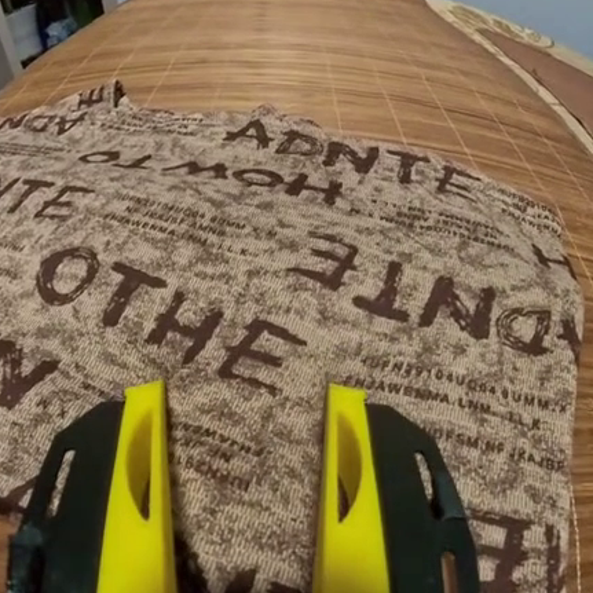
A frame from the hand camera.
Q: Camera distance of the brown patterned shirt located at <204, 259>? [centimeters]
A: It's about 20.1cm away.
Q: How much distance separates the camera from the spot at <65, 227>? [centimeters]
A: Its depth is about 21.0cm.
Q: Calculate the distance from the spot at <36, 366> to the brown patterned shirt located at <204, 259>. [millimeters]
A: Estimated: 100mm.
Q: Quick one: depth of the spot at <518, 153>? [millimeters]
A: Around 382mm.
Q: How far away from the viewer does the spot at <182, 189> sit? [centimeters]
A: Roughly 24.1cm from the viewpoint.
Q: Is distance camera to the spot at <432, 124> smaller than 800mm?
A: Yes.
